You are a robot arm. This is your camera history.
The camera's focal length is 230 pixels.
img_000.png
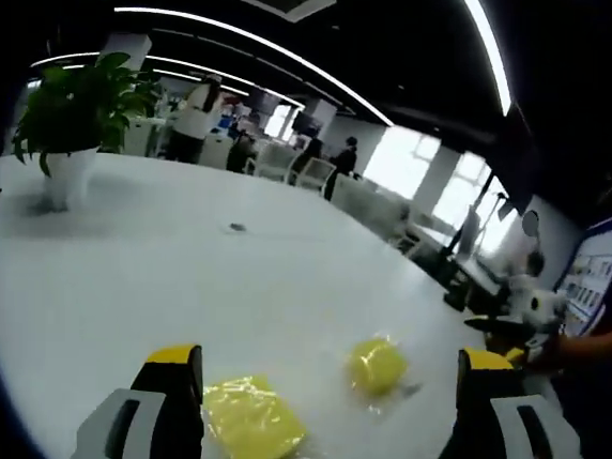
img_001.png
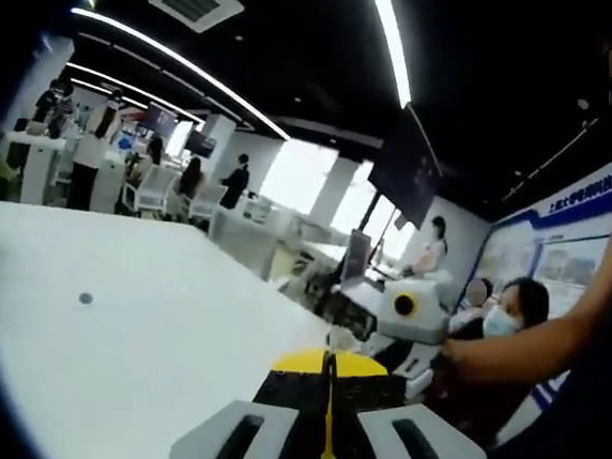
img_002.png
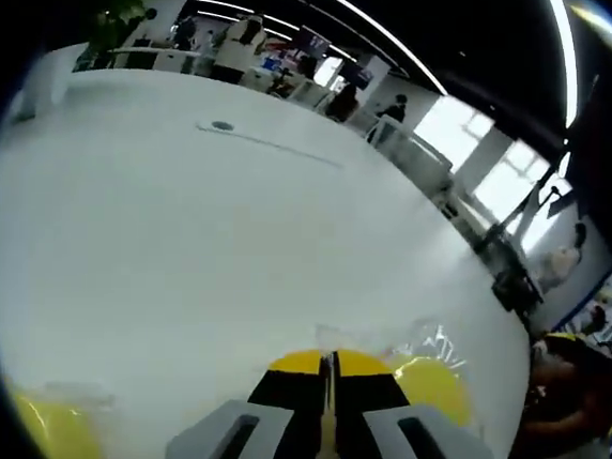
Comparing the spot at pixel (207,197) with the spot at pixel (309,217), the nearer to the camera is the spot at pixel (207,197).
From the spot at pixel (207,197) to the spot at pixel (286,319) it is 0.127 m.
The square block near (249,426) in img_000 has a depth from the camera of 0.129 m.
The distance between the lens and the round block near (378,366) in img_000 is 0.247 m.
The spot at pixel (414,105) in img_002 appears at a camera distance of 4.380 m.
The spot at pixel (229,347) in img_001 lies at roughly 0.435 m from the camera.
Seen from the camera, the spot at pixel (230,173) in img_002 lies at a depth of 0.235 m.
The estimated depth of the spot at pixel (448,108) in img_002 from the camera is 3.701 m.
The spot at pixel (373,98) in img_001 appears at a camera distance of 2.701 m.
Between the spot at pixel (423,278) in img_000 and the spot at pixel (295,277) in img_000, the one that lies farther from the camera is the spot at pixel (423,278) in img_000.
